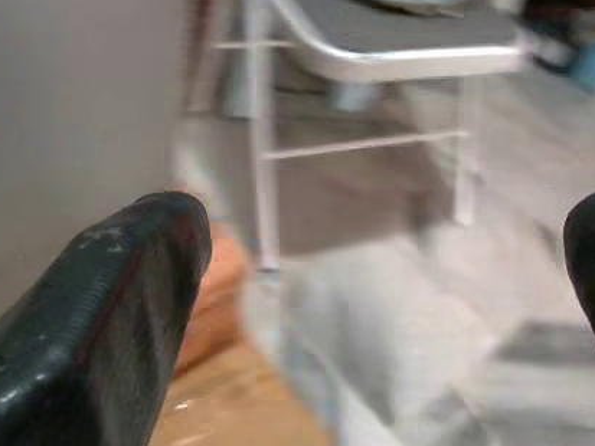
The picture puts pixel 248,252 at a depth of 101.9 cm.
The picture puts pixel 157,248 at a depth of 8.0 cm.
As far as I can tell, pixel 569,426 is 91.2 cm from the camera.
Comparing pixel 435,3 and pixel 487,331, the smaller distance from the camera belongs to pixel 435,3.
The distance from pixel 487,331 to pixel 569,426 is 19.3 cm.
Pixel 179,430 appears at a camera distance of 82.1 cm.
